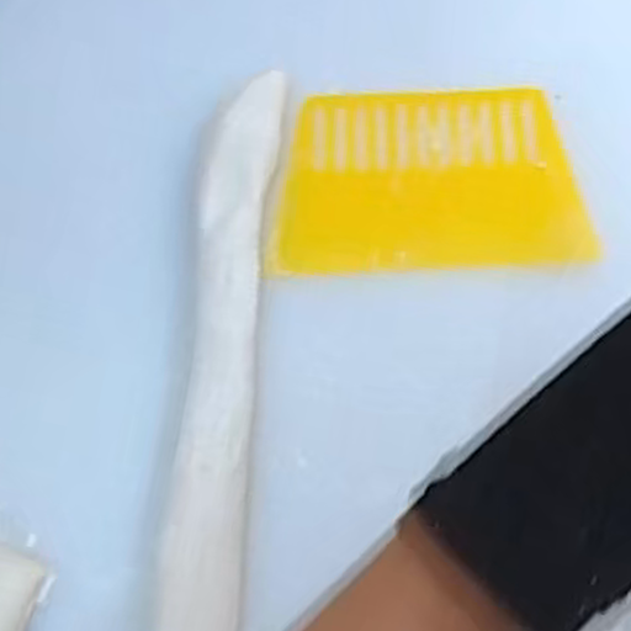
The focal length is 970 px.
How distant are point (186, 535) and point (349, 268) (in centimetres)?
15.2

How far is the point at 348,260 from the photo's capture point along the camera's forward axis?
469 millimetres

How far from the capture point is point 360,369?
1.466ft

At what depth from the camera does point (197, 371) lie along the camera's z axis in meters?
0.42

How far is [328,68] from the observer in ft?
5.71

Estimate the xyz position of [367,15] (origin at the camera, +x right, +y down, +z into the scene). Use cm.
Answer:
(9.1, -52.2, 172.8)

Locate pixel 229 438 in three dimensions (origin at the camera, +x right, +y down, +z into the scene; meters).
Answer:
(-0.037, 0.053, 0.415)

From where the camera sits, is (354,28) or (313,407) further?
(354,28)

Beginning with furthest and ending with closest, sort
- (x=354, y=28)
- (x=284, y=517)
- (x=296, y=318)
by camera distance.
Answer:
1. (x=354, y=28)
2. (x=296, y=318)
3. (x=284, y=517)

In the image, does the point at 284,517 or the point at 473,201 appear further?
the point at 473,201

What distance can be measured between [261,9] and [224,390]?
1.41 m

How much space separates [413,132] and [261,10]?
130.6 centimetres

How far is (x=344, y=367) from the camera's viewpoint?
449 mm

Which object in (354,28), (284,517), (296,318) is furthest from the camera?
(354,28)

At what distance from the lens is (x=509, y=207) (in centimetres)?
47.0

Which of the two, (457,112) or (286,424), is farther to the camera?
(457,112)

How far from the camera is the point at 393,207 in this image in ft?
1.56

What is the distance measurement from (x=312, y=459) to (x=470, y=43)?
1.50 metres

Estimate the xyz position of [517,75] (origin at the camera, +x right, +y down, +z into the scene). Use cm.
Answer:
(37.3, -44.3, 184.1)

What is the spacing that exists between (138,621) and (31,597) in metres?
0.05

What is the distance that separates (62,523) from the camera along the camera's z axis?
0.43 metres

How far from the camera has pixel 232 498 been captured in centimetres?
40.4

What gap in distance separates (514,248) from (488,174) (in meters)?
0.04
